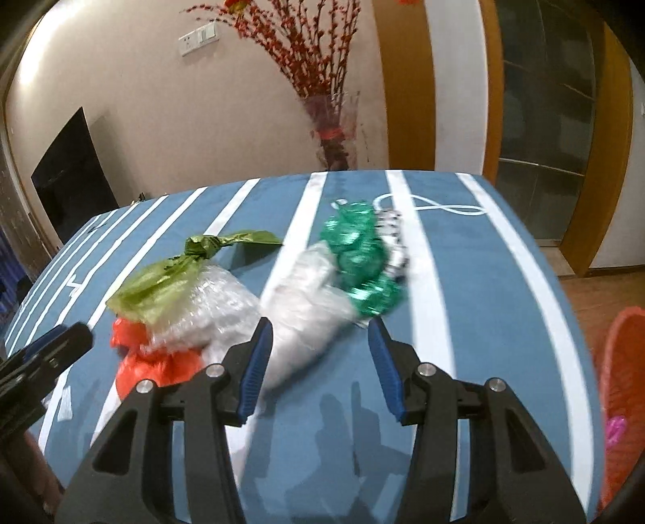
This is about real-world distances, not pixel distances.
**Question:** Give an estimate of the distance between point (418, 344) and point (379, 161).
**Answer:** 75.9 centimetres.

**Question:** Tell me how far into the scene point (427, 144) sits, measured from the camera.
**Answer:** 69.9 centimetres.

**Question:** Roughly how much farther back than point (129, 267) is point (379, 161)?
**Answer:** 49.0 centimetres.

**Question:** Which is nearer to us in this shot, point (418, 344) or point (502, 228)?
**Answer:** Point (418, 344).

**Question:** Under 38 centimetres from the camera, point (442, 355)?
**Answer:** Yes.

